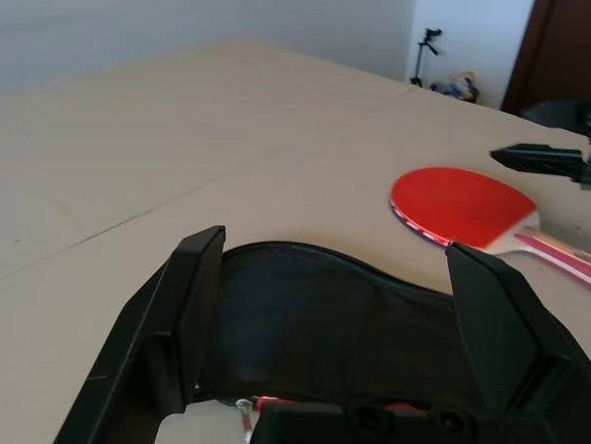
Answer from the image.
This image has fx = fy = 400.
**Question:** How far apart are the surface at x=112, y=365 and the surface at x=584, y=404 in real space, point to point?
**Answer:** 8.7cm

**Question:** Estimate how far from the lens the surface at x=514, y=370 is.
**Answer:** 8.4cm

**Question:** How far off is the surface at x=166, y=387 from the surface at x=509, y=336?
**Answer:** 7.6cm

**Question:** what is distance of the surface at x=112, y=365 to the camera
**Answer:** 7.1cm

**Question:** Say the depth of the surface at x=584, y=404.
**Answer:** 7.2cm

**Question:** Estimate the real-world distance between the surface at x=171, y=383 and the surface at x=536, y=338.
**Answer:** 7.7cm

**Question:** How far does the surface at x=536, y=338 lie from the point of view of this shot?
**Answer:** 8.0cm

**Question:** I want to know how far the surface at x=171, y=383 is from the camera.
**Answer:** 8.5cm

